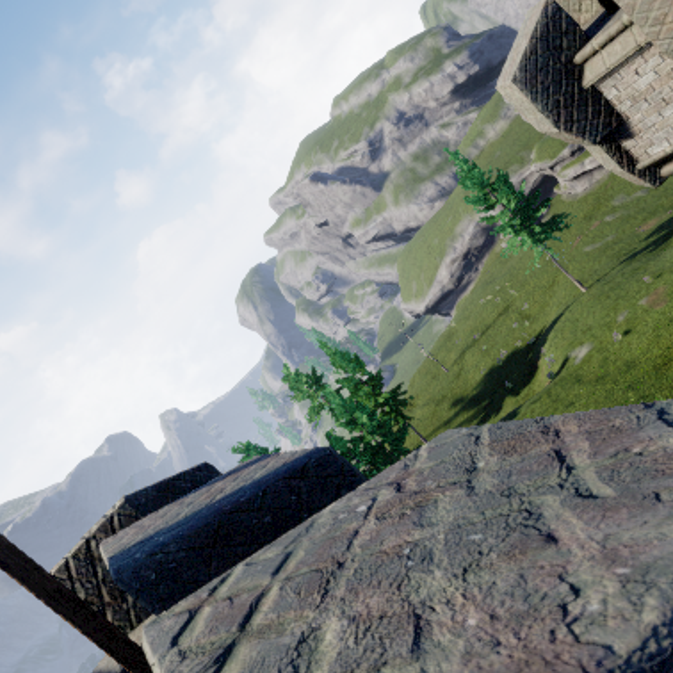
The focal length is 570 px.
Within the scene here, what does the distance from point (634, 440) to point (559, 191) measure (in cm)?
7520

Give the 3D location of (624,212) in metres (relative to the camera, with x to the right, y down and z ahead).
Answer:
(26.24, -11.50, 55.48)

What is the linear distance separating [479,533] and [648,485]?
0.32 m

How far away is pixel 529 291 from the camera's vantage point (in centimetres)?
5778

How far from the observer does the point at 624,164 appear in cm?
1022

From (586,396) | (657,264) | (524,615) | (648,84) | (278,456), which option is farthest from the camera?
(657,264)

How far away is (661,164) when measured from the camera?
1013cm

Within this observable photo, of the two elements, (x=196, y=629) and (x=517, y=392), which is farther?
(x=517, y=392)

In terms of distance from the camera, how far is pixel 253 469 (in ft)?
12.2

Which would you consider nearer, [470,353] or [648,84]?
[648,84]

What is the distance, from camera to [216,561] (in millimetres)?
2866

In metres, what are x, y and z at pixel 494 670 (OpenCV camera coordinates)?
(0.20, 0.44, 0.78)

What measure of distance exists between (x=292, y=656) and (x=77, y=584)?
5200 millimetres

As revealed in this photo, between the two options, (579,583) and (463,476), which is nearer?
(579,583)

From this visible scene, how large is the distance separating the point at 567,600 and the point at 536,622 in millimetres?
57

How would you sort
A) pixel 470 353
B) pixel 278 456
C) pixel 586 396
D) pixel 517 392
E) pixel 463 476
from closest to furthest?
pixel 463 476 < pixel 278 456 < pixel 586 396 < pixel 517 392 < pixel 470 353

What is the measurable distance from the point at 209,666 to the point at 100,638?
156 inches

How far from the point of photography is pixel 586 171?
64.1 m

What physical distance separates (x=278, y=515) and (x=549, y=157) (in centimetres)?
7023

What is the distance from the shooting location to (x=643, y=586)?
82 cm

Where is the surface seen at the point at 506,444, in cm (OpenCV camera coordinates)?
(48, 31, 172)

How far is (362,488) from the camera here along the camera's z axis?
1983 mm

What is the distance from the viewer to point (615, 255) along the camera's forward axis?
161 feet
